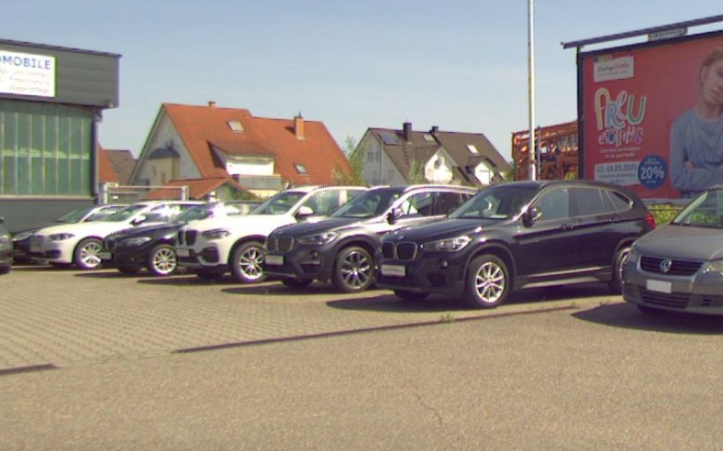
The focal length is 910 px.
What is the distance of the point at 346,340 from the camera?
28.5 feet

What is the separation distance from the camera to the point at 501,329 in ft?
29.9

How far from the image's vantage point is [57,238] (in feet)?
65.7

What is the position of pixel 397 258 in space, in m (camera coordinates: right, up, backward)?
(0.49, -0.40, -11.58)

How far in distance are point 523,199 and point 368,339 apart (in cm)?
409

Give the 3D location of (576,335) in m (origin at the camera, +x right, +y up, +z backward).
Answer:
(2.12, -1.05, -8.76)

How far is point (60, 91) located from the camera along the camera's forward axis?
83.2 ft

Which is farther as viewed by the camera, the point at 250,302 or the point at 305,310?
the point at 250,302

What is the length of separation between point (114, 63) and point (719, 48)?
17.5 m

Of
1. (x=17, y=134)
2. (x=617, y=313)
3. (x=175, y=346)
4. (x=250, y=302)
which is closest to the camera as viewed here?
(x=175, y=346)

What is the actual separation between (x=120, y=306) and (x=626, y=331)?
252 inches

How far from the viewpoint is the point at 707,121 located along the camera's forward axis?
46.0 feet

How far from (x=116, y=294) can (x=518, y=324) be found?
6584 millimetres

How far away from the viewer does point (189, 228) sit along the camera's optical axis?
1611cm

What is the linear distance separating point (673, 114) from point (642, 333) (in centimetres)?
675

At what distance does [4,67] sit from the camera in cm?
2442

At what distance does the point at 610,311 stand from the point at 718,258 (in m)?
1.58

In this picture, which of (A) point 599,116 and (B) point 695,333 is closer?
(B) point 695,333

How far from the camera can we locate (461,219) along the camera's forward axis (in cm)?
1154

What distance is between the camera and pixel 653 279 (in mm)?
9612

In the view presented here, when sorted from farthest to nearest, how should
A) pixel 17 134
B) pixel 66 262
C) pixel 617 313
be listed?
pixel 17 134 > pixel 66 262 > pixel 617 313

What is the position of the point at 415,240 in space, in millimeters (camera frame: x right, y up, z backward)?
(696, -179, -11327)
